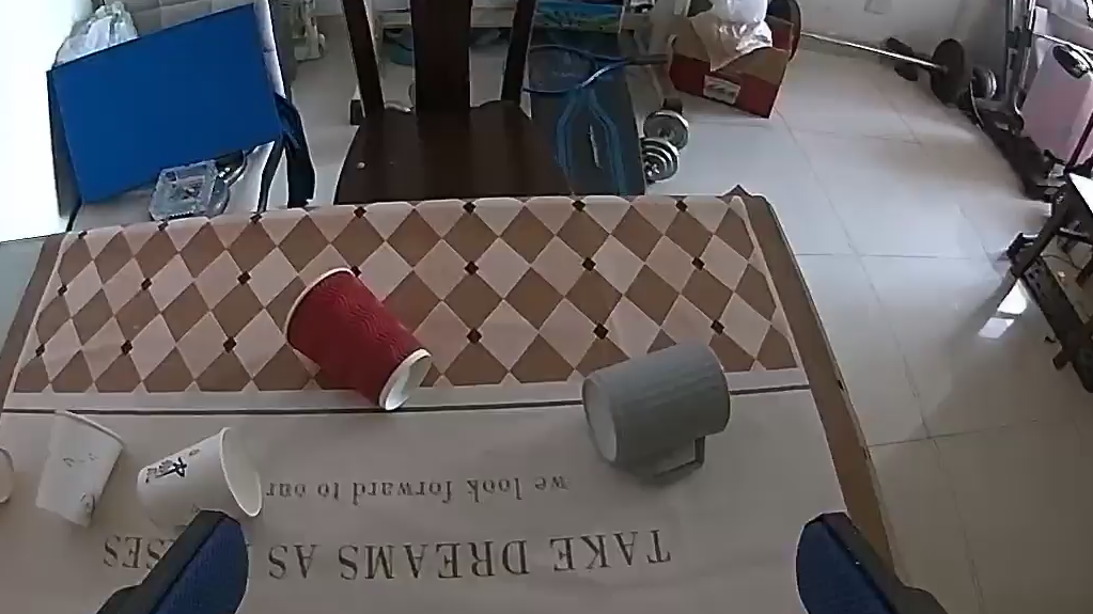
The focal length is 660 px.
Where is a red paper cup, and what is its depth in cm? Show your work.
Position in the image: (340, 323)
Edge pixels: (303, 292), (412, 391)
Size in pixels = sqrt((412 - 303)^2 + (391 - 292)^2) = 147 px
True size ≈ 13.1 cm
Depth = focal length * true size / size in pixels = 660 * 13.1 / 147 = 58.8 cm
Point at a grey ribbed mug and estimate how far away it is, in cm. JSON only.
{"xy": [654, 410], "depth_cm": 50.9}
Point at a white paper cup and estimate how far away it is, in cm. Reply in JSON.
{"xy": [84, 449], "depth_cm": 47.5}
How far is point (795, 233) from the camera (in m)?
1.793
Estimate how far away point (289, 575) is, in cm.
48.7
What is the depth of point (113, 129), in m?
1.076
